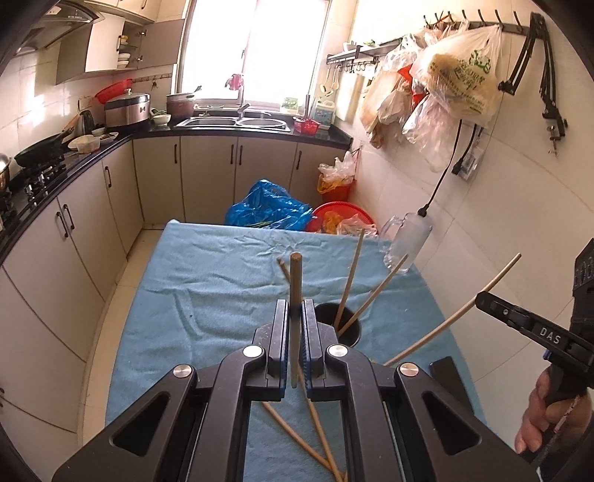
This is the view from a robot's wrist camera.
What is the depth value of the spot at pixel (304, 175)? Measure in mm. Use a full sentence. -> The spot at pixel (304, 175) sits 1472 millimetres from the camera.
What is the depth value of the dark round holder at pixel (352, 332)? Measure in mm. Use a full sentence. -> The dark round holder at pixel (352, 332) sits 320 millimetres from the camera.
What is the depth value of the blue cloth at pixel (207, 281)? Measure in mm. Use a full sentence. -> The blue cloth at pixel (207, 281) sits 442 millimetres from the camera.
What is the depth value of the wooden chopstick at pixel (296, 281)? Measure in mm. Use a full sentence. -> The wooden chopstick at pixel (296, 281) sits 114 millimetres from the camera.
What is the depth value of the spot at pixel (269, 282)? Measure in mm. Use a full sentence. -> The spot at pixel (269, 282) sits 477 millimetres from the camera.
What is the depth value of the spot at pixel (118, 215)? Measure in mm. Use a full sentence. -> The spot at pixel (118, 215) sits 1084 millimetres from the camera.
